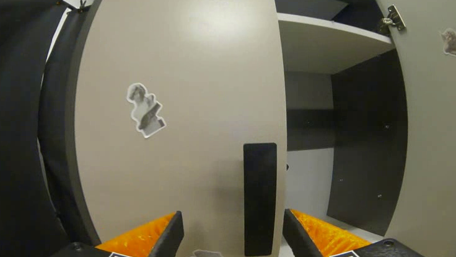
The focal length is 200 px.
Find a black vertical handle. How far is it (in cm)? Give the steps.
Pixel: (259, 199)
Endpoints: (243, 199), (276, 199)
Size in the image = 276 - 243 = 33 px
True size ~ 3.0 cm
Depth = focal length * true size / size in the image = 200 * 3.0 / 33 = 18.2 cm
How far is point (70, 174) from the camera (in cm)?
17.6
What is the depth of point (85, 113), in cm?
18.0
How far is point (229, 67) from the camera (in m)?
0.202
